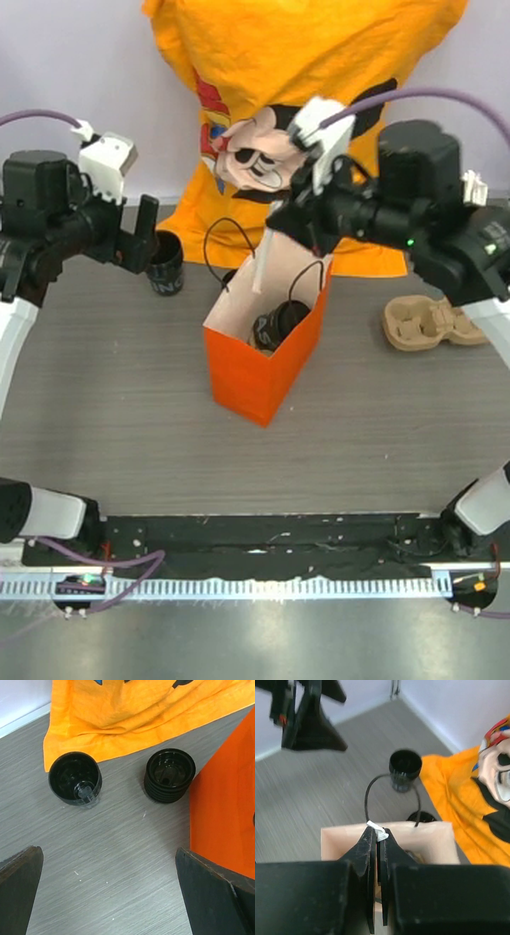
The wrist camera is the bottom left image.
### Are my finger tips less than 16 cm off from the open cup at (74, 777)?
No

